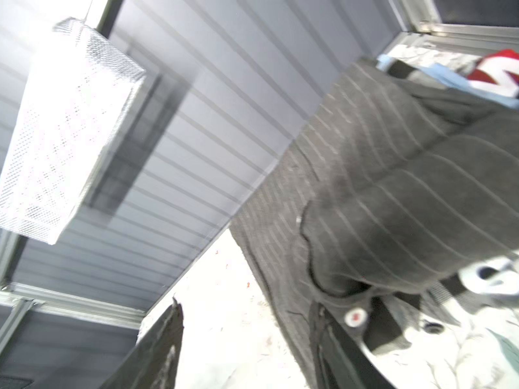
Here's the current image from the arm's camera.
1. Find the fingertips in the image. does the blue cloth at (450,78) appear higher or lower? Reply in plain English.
In the image, the blue cloth at (450,78) appears higher than the fingertips.
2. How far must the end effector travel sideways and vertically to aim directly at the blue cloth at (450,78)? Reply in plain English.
Go 18.2cm right and 8.4cm up.
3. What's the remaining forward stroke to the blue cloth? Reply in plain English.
Around 15.8cm forward.
